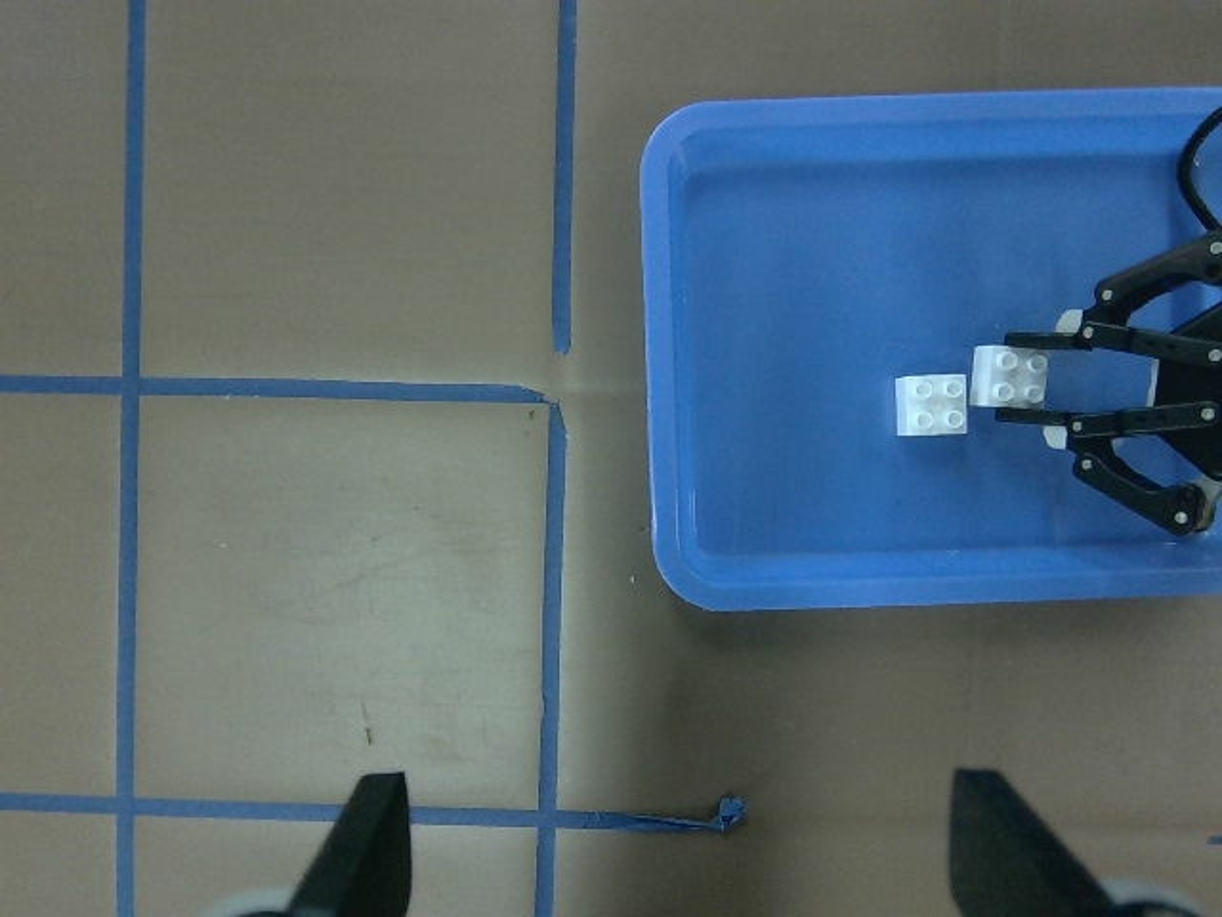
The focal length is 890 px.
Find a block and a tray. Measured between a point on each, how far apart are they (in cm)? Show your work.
Block: pixel (930, 402), depth ≈ 47.2 cm
Tray: pixel (837, 243), depth ≈ 48.9 cm
Difference across the image ≈ 10.0 cm
Depth difference = 48.9 - 47.2 = 1.7 cm
Straight-line distance = sqrt(difference across the image^2 + depth difference^2) = sqrt(10.0^2 + 1.7^2) = 10.1 cm
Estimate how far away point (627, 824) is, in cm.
50.0
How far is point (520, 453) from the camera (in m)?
0.50
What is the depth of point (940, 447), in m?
0.49
